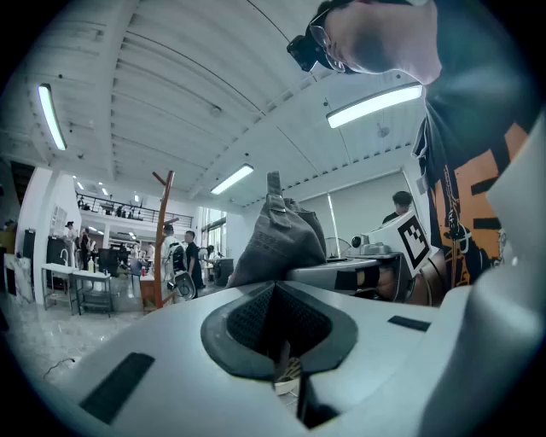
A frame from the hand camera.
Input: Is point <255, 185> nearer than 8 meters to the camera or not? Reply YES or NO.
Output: YES.
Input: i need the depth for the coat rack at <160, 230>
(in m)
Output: About 0.52 meters.
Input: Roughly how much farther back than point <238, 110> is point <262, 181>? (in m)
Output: About 1.69 meters.
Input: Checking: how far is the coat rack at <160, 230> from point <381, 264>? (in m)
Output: About 0.79 meters.
